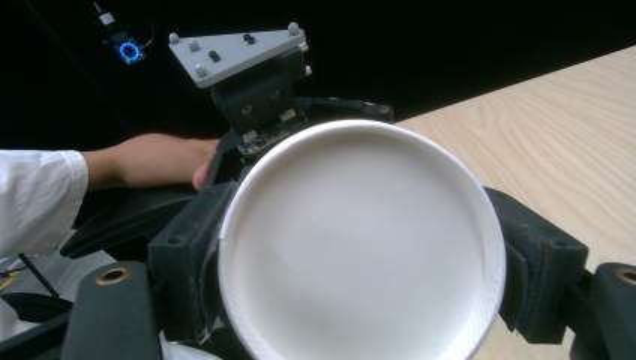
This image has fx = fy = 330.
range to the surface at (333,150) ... 0.079m.
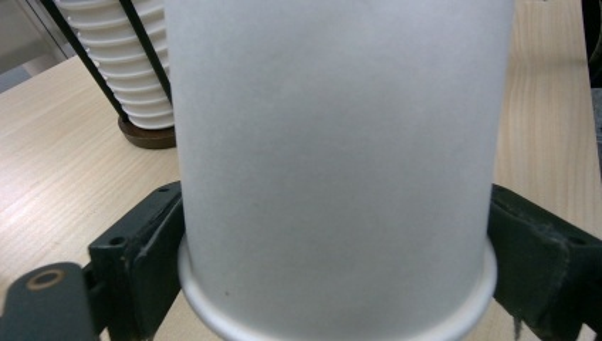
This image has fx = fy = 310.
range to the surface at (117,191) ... 0.231m.
